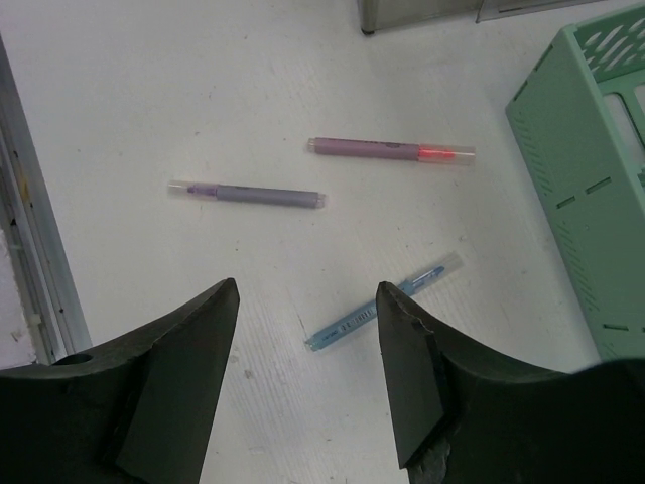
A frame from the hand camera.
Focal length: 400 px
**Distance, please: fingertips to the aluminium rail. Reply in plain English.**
That's about 0.293 meters.

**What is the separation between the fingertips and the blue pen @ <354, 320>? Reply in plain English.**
Approximately 0.128 meters.

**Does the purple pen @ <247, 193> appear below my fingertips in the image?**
No.

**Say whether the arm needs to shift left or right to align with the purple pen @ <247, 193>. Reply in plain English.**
For the purple pen @ <247, 193>, it's left.

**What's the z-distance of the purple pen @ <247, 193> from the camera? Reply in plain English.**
0.295 meters from the camera.

